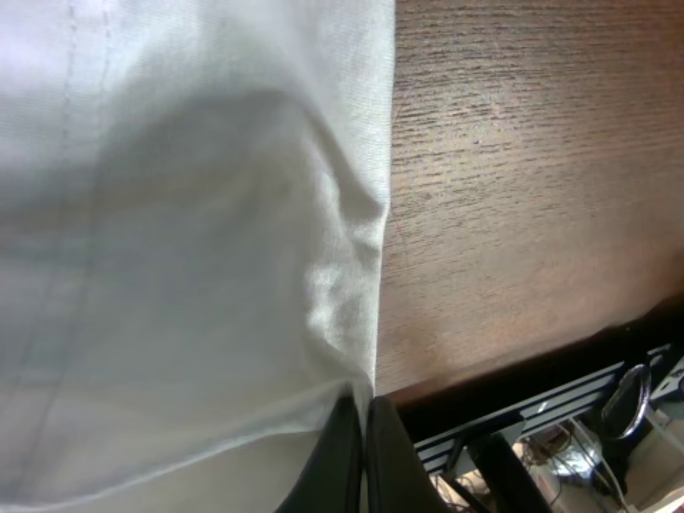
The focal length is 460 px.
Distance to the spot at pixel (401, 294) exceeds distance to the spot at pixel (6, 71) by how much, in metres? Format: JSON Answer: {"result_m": 0.090}
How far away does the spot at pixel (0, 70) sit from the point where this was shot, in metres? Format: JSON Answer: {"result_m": 0.097}
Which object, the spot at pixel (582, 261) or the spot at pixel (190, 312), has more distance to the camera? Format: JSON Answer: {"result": "spot at pixel (582, 261)"}
